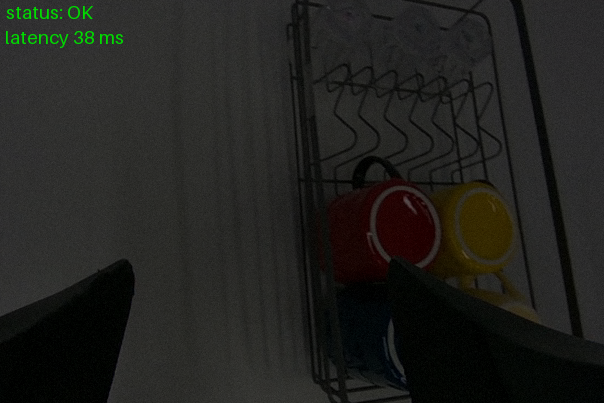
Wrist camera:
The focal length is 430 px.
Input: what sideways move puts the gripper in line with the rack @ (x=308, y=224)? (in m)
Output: right by 0.050 metres
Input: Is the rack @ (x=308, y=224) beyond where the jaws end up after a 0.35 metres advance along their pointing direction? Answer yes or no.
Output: no
